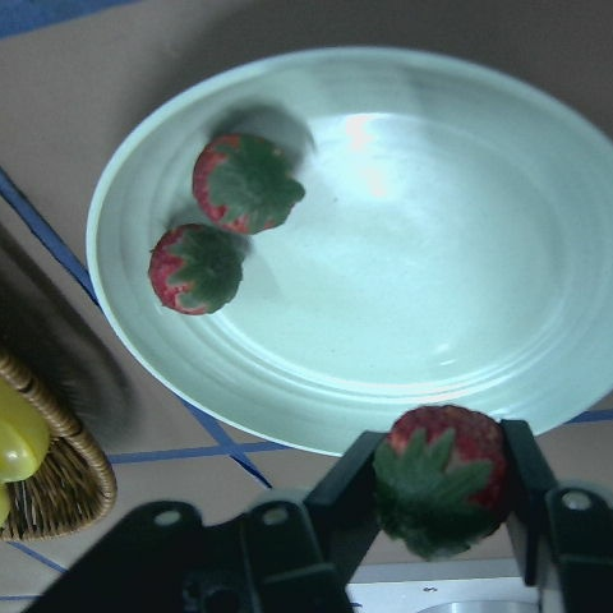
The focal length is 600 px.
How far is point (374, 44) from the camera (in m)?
0.165
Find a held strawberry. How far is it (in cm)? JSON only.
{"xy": [441, 492], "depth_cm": 12.1}
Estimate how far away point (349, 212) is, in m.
0.202
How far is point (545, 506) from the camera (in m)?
0.111
